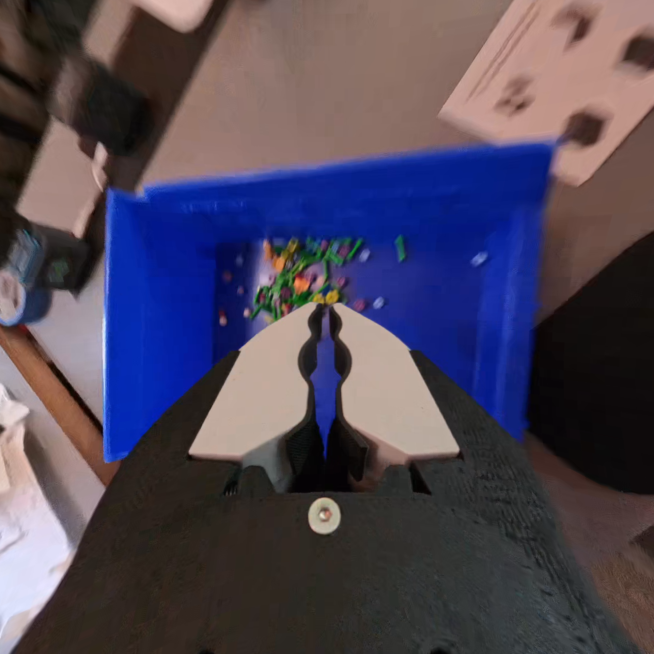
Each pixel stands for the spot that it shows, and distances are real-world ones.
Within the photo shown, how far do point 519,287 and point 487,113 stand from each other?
149 millimetres

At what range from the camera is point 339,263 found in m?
0.247

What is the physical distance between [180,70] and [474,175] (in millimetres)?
358

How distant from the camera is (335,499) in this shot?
0.052m

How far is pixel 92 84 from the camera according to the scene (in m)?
0.279

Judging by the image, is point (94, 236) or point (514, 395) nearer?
point (514, 395)

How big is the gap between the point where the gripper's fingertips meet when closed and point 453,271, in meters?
0.133

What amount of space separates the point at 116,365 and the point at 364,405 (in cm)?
22.6

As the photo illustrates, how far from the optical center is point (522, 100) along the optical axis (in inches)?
8.06

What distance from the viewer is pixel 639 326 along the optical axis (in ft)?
0.575

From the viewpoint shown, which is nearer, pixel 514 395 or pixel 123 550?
pixel 123 550

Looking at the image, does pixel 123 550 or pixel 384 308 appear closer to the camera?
pixel 123 550

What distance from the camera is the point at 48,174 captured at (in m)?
0.384

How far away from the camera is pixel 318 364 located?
262 mm

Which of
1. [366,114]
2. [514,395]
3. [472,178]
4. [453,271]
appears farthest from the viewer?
[366,114]

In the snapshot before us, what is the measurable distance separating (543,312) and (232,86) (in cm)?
36.3

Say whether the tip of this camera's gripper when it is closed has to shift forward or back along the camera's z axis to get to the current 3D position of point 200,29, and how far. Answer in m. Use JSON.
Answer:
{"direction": "forward", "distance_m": 0.153}

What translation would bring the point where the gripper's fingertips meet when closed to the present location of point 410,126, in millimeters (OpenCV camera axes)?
(71, -159, 87)

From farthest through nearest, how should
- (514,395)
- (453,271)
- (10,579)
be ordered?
(10,579), (453,271), (514,395)

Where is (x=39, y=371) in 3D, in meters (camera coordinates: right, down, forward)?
(-0.400, 0.061, 0.382)

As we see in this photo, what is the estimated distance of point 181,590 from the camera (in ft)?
0.135

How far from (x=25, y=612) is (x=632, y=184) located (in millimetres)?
778

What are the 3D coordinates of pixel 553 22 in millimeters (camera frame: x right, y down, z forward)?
(162, -218, 197)

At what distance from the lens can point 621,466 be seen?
0.181 metres

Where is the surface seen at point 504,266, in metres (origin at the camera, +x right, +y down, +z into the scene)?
(0.114, -0.039, 0.177)

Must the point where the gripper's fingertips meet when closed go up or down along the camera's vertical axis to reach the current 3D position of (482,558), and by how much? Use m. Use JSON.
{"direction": "down", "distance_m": 0.047}

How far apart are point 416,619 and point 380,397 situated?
4.4 centimetres
